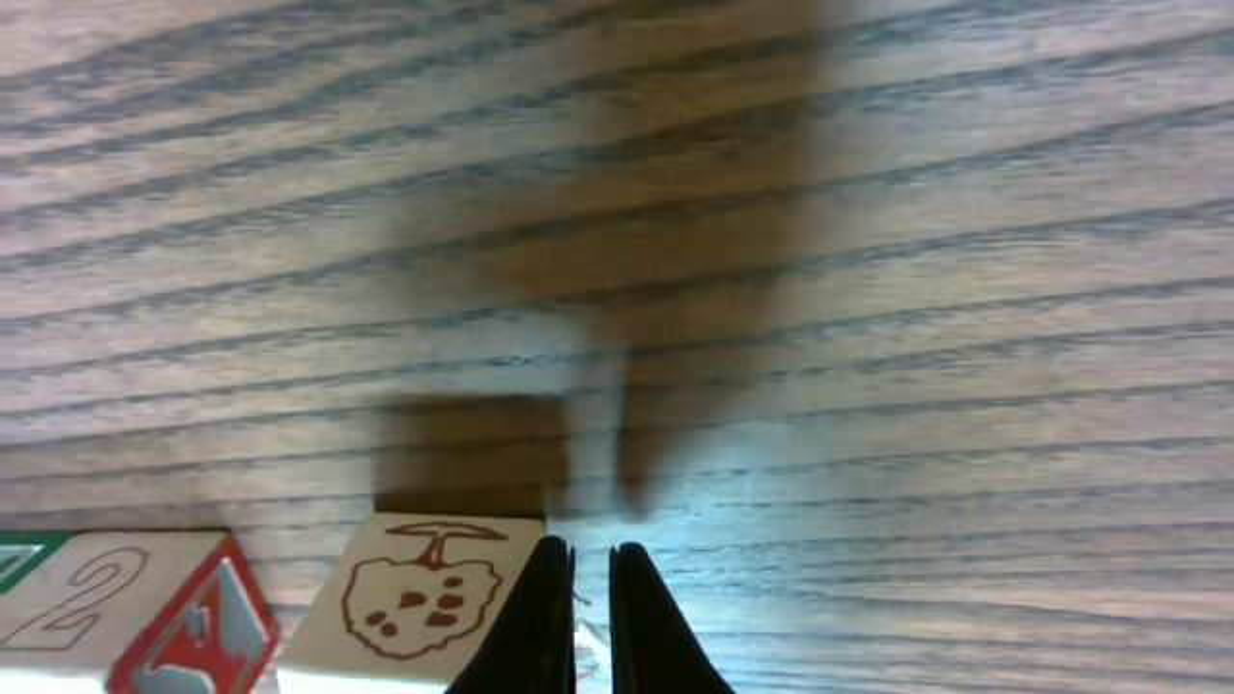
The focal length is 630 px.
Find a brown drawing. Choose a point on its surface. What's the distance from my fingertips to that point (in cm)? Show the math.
Where the fingertips would meet: pixel (610, 574), depth ≈ 9.5 cm
Brown drawing: pixel (417, 600), depth ≈ 9.2 cm
Ahead = object depth - fingertip depth = 9.2 - 9.5 = -0.3 cm
Right of the fingertips ≈ -2.8 cm
Down from the fingertips ≈ 0.3 cm
Distance = √(ahead² + right² + down²) = √((-0.3)² + (-2.8)² + 0.3²) = 2.8 cm
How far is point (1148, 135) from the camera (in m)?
0.071
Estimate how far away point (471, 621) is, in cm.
8.9
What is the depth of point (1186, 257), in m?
0.077
